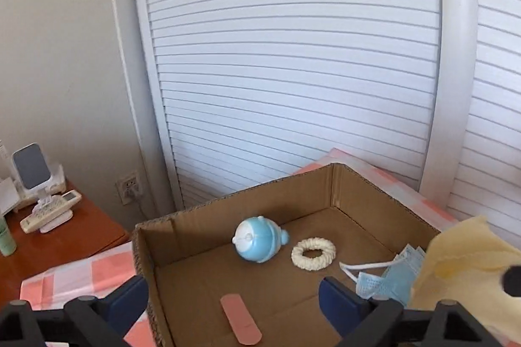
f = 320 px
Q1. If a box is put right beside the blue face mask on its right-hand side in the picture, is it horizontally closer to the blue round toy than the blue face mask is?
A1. no

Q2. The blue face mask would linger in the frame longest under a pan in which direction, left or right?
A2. right

